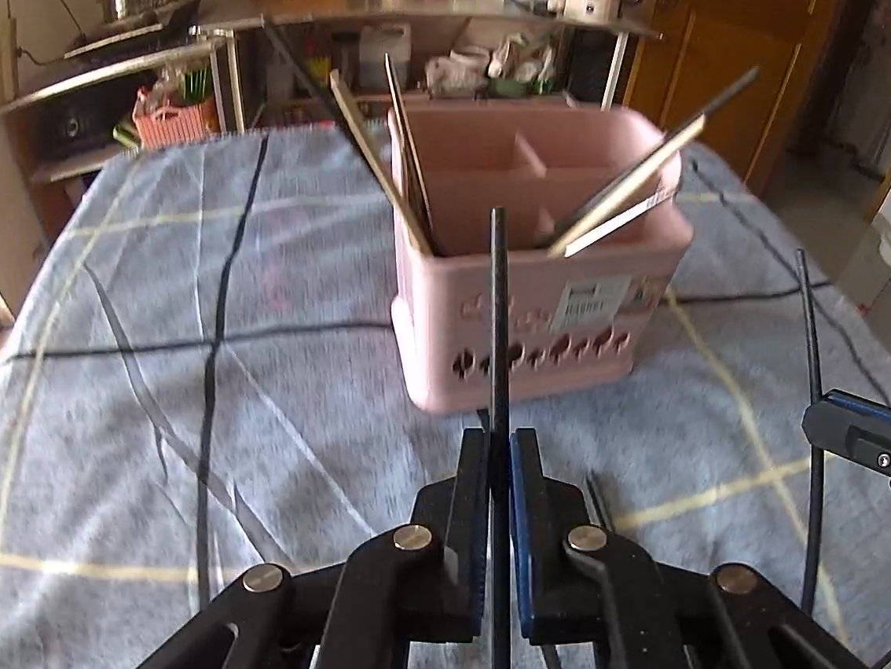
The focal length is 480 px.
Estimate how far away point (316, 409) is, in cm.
25.7
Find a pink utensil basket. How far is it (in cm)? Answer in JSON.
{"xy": [580, 311], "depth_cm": 24.9}
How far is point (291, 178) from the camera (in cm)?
41.5
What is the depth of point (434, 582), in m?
0.07
